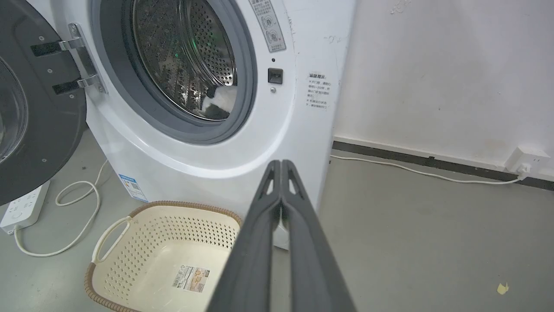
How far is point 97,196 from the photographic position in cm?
77.1

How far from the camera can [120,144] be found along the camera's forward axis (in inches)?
21.61

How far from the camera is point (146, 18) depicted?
43.7 centimetres

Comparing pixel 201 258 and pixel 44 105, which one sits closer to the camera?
pixel 44 105

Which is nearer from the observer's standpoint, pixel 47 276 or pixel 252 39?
pixel 252 39

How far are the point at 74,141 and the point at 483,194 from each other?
4.174 ft

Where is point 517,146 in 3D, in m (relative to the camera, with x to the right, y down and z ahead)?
(0.838, -0.087, 0.706)

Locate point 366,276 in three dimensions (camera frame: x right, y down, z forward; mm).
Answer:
(243, 286, 573)

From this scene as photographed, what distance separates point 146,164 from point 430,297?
2.678ft

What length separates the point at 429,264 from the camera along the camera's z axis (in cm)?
59.3

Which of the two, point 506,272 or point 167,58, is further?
point 506,272

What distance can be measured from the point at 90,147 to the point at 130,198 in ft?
1.64

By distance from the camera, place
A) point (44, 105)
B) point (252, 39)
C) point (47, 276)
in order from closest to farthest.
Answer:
1. point (252, 39)
2. point (44, 105)
3. point (47, 276)

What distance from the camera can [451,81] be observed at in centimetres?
66.1

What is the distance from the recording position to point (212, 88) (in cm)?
55.7

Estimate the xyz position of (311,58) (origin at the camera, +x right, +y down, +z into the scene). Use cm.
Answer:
(4.5, -15.0, 28.1)

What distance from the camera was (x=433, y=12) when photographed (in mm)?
577

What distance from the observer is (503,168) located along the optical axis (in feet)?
2.48

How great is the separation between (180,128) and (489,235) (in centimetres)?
96.1

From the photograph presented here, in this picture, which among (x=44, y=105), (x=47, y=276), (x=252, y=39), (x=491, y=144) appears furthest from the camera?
(x=491, y=144)

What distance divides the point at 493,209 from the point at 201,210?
0.97m

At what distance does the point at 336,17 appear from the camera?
246 millimetres

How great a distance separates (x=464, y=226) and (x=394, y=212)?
0.720ft
